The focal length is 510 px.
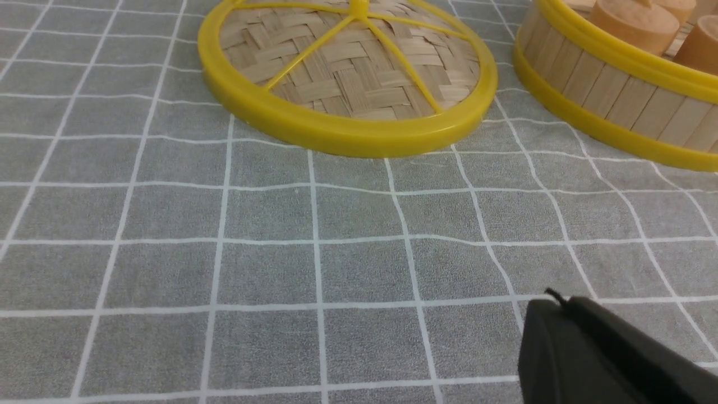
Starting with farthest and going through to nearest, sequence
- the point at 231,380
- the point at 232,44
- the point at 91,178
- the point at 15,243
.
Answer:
the point at 232,44
the point at 91,178
the point at 15,243
the point at 231,380

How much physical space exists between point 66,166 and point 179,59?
124 mm

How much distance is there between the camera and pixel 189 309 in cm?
22.1

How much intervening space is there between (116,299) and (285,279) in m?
0.07

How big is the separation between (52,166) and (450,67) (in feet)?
0.84

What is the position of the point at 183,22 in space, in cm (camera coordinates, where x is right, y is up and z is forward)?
(-13.8, 14.5, 39.6)

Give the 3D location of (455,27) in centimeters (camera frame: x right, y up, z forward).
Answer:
(7.6, 14.7, 41.3)

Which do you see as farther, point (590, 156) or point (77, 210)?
point (590, 156)

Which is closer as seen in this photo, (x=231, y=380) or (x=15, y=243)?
(x=231, y=380)

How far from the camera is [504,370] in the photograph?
223mm

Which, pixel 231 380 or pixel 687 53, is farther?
pixel 687 53

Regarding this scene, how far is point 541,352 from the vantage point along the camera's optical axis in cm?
10.1

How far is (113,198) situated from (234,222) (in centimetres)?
6.3

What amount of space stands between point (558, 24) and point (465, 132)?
0.11 metres

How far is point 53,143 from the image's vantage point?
0.922ft

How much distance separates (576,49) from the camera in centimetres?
35.3

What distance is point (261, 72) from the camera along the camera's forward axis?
1.060 ft

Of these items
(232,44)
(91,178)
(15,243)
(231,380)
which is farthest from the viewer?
(232,44)

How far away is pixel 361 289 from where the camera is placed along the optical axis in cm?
24.2

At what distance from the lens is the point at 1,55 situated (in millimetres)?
333

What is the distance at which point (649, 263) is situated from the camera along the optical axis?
0.28m

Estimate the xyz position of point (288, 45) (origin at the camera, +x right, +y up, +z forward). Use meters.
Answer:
(-0.049, 0.108, 0.337)

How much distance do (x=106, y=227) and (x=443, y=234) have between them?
6.71 inches
